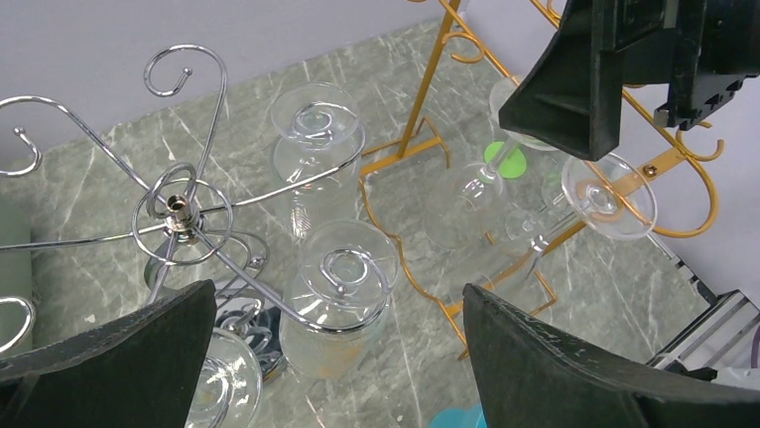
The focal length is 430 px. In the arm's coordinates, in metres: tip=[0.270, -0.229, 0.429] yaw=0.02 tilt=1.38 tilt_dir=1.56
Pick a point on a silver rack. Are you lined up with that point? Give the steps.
Silver rack: pixel (176, 215)
Spot straight below the gripper: (293, 417)
Error right in the picture: about -0.083 m
Error up in the picture: about 0.068 m
Picture right, in the arm's axes = (cos(yaw), sin(yaw)) = (cos(0.02), sin(0.02)) = (1.000, 0.020)
Picture up, in the arm's axes = (-sin(yaw), cos(yaw)) = (-0.020, 1.000)
Move = error right * picture right + error up * picture up = -0.083 * (1.000, 0.020) + 0.068 * (-0.020, 1.000) = (-0.084, 0.066) m
Target = tip + move = (0.270, -0.229) + (-0.084, 0.066) = (0.186, -0.163) m
Distance to move = sqrt((-0.084)^2 + 0.066^2) = 0.107 m
Lined up (within 0.02 m)? 0.107 >= 0.02, so no
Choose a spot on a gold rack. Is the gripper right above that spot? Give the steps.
Gold rack: pixel (679, 154)
Spot straight below the gripper: (293, 417)
Error right in the picture: about 0.260 m
Error up in the picture: about 0.154 m
Picture right, in the arm's axes = (cos(yaw), sin(yaw)) = (cos(0.02), sin(0.02)) = (1.000, 0.020)
Picture up, in the arm's axes = (-sin(yaw), cos(yaw)) = (-0.020, 1.000)
Move = error right * picture right + error up * picture up = 0.260 * (1.000, 0.020) + 0.154 * (-0.020, 1.000) = (0.257, 0.159) m
Target = tip + move = (0.270, -0.229) + (0.257, 0.159) = (0.527, -0.070) m
Distance to move = sqrt(0.257^2 + 0.159^2) = 0.302 m
Lined up (within 0.02 m)? 0.302 >= 0.02, so no
